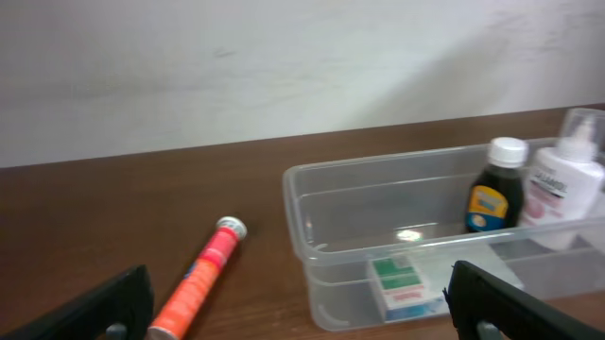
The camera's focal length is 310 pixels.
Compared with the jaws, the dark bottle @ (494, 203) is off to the right.
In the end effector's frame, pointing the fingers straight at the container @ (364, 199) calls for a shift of 67 mm to the right and 106 mm down.
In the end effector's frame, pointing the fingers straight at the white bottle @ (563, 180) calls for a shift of 253 mm to the right and 66 mm down.
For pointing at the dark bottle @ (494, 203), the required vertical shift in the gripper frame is down.
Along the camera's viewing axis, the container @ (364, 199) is 340 mm out.
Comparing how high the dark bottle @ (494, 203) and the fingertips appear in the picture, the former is higher.
